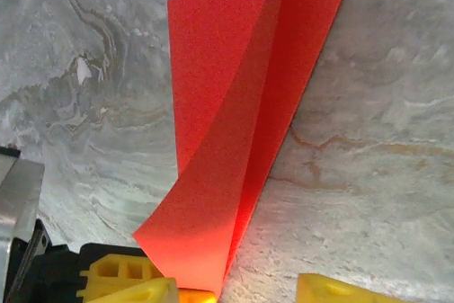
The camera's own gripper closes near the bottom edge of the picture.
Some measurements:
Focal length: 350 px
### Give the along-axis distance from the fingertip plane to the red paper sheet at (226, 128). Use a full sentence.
Measured along the approach axis, the fingertips are short of the red paper sheet at (226, 128) by 3.6 cm.

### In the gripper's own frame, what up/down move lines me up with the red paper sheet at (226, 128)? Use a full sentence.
The TCP, moving up or down in the end effector's frame to center on the red paper sheet at (226, 128), needs to go 3.3 cm up.

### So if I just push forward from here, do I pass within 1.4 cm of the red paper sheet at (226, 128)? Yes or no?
no

